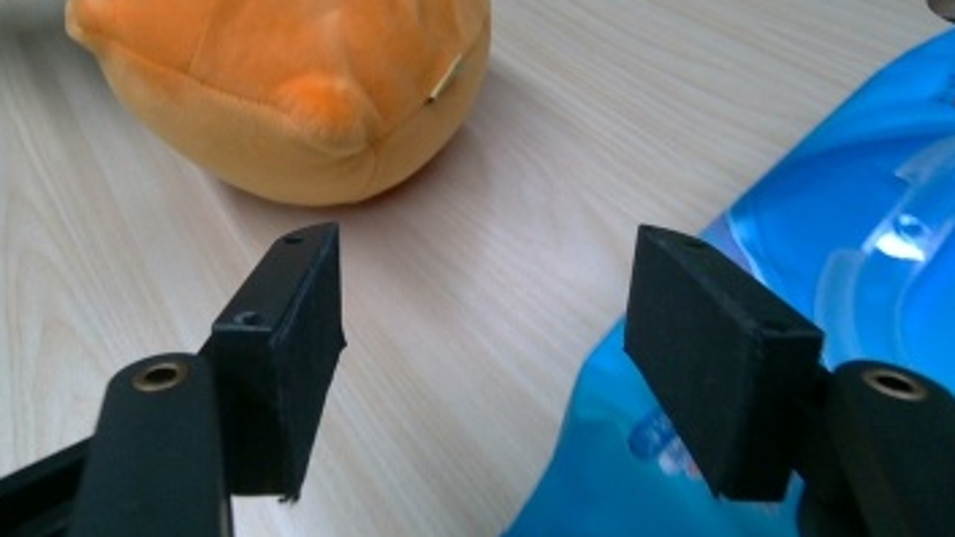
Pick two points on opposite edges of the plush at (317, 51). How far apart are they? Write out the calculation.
Real size ≈ 13.5 cm
Edge pixels: (88, 51), (489, 51)
Size in the image = 489 − 88 = 401 px
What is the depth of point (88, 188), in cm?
25.9
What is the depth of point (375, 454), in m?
0.171
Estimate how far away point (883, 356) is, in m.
0.117
